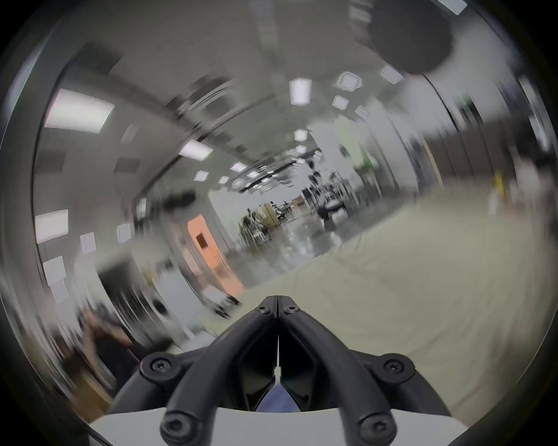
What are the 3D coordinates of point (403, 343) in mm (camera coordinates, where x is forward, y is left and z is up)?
(225, -262, -253)

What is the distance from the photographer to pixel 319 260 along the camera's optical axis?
919 millimetres

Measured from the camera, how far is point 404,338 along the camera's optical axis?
0.772 ft

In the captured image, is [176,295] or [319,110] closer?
[176,295]

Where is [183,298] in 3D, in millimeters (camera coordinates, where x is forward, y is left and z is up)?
(2124, 1454, -1153)

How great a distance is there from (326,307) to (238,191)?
6194mm

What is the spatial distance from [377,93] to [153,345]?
25.564 feet

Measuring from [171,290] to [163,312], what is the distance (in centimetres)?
41.3

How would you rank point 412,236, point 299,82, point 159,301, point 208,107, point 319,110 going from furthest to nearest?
point 319,110 > point 299,82 > point 208,107 > point 159,301 > point 412,236

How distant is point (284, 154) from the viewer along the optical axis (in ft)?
19.29

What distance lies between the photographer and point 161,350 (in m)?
0.69

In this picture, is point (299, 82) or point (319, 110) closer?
point (299, 82)

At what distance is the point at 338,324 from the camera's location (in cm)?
40.6

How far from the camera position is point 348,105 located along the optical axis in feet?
14.82

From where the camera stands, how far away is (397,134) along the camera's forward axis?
195.4 cm

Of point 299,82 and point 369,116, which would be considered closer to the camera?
point 369,116

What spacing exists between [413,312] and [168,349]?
1270mm

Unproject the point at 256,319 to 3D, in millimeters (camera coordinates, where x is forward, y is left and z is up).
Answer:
(75, 11, -49)

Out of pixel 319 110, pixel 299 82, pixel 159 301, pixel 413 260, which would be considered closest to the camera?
pixel 413 260

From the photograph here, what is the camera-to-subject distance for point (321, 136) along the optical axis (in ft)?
17.50

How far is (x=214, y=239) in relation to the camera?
6266mm

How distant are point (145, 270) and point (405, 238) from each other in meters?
2.87

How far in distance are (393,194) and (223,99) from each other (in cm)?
392.9
